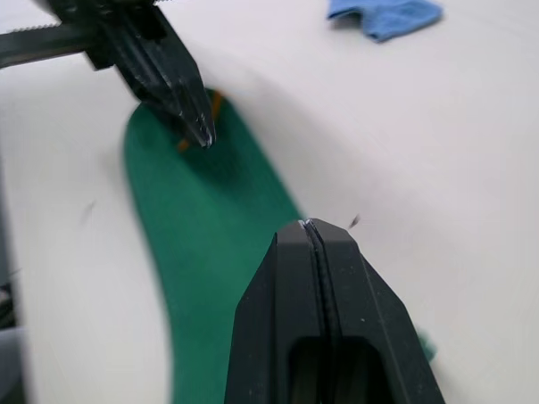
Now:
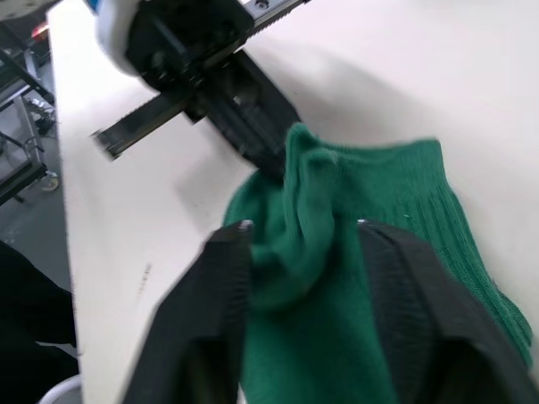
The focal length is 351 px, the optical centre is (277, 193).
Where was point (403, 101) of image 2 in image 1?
[312, 98]
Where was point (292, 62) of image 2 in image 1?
[229, 59]
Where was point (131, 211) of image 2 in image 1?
[71, 157]
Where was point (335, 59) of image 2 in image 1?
[265, 63]
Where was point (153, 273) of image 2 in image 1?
[92, 206]
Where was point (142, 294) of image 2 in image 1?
[79, 222]
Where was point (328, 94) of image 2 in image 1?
[257, 87]
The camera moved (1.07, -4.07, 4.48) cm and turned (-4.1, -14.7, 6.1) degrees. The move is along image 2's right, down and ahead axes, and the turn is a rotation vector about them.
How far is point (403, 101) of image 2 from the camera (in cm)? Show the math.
Match in image 1: (312, 98)
Lens distortion: small
Without the rotation = (312, 98) rotated by (4.1, 14.7, -6.1) degrees = (396, 55)
Disparity in y = 55 − 101 = -46 px
Pixels from centre = 55 − 193 = -138 px
Depth = (focal length × move down − pixels from centre × move ahead) / disparity = (351 × (-4.07) − (-138) × 4.48) / (-46) = (-1428.57 − (-618.24)) / (-46) = -810.33 / (-46) = 17.6 cm
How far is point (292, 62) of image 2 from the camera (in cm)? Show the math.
Match in image 1: (229, 59)
Lens distortion: small
Without the rotation = (229, 59) rotated by (4.1, 14.7, -6.1) degrees = (304, 32)
Disparity in y = 32 − 62 = -30 px
Pixels from centre = 32 − 193 = -161 px
Depth = (focal length × move down − pixels from centre × move ahead) / disparity = (351 × (-4.07) − (-161) × 4.48) / (-30) = (-1428.57 − (-721.28)) / (-30) = -707.29 / (-30) = 23.6 cm
